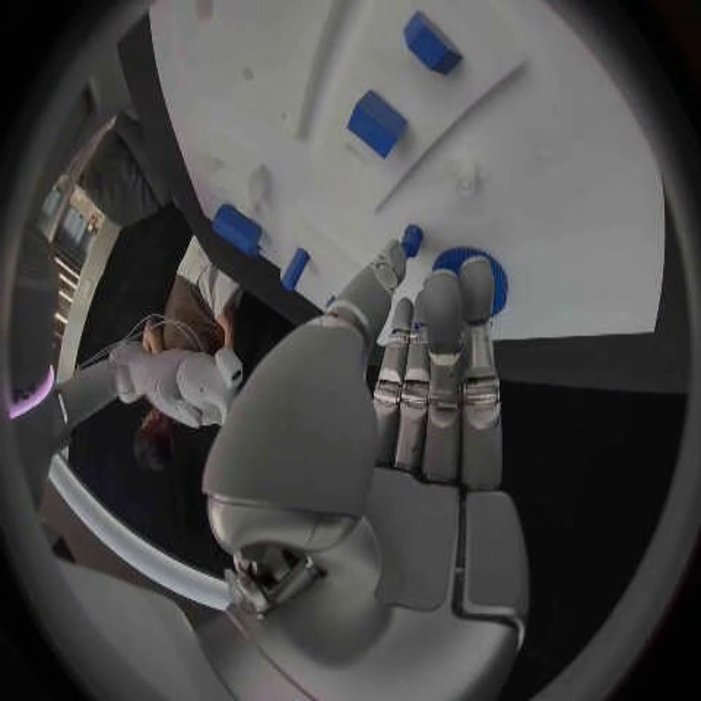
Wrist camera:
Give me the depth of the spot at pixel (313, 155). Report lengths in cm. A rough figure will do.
11
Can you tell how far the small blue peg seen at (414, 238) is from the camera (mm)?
120
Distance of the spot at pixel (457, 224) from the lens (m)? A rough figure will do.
0.10
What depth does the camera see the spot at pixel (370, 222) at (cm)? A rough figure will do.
14
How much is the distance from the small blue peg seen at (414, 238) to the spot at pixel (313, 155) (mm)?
84
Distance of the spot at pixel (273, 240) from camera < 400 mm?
Yes
